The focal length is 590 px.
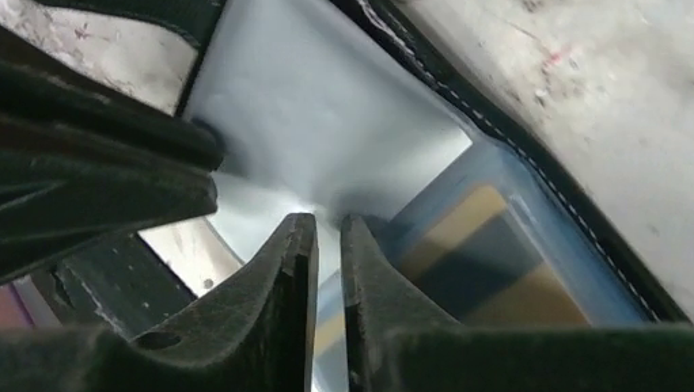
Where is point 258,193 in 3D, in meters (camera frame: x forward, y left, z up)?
(0.171, 0.025, 0.001)

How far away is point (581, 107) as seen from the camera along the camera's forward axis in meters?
0.110

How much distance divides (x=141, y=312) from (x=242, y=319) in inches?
8.79

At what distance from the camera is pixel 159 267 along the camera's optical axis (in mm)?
260

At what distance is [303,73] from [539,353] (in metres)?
0.117

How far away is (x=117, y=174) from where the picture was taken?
13.7 cm

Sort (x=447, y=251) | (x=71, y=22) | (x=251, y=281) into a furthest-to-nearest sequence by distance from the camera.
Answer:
(x=71, y=22), (x=447, y=251), (x=251, y=281)

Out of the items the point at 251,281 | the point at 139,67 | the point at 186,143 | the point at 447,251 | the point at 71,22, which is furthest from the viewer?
the point at 71,22

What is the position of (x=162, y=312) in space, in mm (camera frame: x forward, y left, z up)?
(272, 84, -53)

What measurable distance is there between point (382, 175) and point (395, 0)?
0.040 metres

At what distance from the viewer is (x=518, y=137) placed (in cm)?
11.8

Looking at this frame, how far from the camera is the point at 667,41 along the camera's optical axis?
0.316ft

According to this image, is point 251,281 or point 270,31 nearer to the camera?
point 251,281

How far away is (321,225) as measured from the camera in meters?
0.159

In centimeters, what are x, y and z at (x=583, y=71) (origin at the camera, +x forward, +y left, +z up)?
(10.8, -4.4, 2.3)

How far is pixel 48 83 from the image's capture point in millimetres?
134

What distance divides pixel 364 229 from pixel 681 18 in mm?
72

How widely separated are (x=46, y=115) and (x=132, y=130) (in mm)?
19

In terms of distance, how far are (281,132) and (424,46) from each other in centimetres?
4.8

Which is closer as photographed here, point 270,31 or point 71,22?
point 270,31

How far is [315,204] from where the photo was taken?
0.515 ft

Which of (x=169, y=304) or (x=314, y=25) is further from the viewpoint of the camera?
(x=169, y=304)

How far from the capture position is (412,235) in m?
0.135
